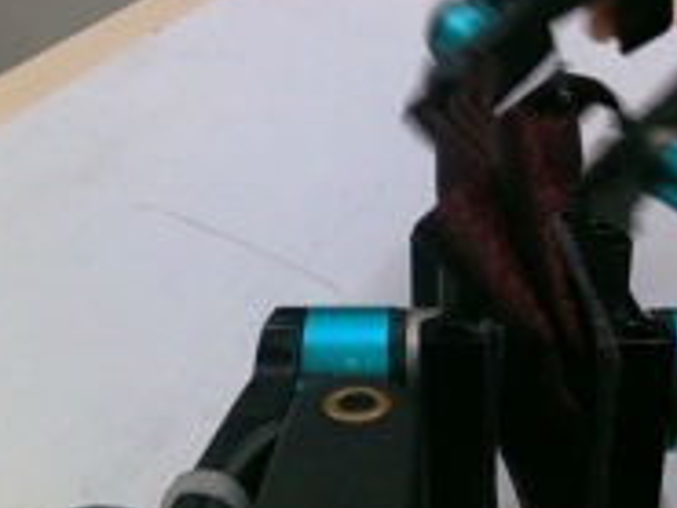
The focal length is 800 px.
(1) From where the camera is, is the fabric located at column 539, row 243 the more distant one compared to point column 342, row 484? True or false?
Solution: True.
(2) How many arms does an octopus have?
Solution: An octopus has eight arms.
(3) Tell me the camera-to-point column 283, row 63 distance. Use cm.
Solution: 48.8
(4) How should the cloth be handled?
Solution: Grip it gently and move it slowly so it doesn't snag on the mechanical joints.
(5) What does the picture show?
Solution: Black robotic grippers with bright blue parts hold a dark, reddish piece of cloth above a white surface with a pale wooden edge.
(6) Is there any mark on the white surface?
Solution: Yes, a thin, faint curved line runs across it.
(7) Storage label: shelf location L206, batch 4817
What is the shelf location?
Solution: The shelf location is L206.
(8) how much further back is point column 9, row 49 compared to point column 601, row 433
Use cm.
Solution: 171.9
